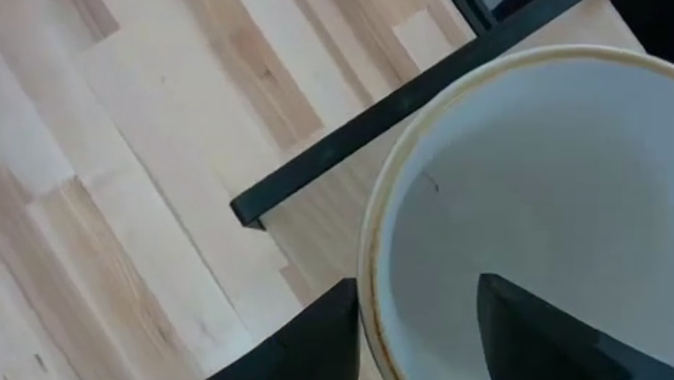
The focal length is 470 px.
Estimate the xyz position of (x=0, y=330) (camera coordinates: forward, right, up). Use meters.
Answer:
(0.356, -0.247, -0.104)

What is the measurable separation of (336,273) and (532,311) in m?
0.132

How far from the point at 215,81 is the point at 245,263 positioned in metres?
0.143

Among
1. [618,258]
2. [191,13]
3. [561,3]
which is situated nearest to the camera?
[618,258]

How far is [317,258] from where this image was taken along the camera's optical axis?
0.208m

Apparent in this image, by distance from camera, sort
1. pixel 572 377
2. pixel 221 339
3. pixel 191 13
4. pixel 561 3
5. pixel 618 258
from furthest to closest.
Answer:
pixel 191 13 → pixel 221 339 → pixel 561 3 → pixel 618 258 → pixel 572 377

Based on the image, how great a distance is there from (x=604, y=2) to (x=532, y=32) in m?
0.048

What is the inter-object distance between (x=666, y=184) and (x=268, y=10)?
328 millimetres

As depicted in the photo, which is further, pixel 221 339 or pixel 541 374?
pixel 221 339

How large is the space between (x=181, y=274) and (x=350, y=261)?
0.196 metres

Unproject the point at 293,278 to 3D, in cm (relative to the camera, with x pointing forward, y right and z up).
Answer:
(35.1, -3.2, -6.7)

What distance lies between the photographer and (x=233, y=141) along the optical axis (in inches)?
14.45

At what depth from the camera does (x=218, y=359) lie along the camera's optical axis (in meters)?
0.347

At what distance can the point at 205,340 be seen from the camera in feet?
1.145

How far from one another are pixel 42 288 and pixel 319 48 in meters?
0.277

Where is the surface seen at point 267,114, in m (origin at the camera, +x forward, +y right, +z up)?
(0.369, -0.053, 0.058)

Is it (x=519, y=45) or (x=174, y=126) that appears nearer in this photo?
(x=519, y=45)

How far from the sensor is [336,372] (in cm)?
7.3

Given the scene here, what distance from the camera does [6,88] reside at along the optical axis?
1.243 ft

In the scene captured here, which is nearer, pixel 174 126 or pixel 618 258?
pixel 618 258

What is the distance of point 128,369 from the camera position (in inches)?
13.73

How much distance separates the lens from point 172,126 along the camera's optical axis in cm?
37.0

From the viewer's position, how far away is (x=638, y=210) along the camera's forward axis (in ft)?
0.405
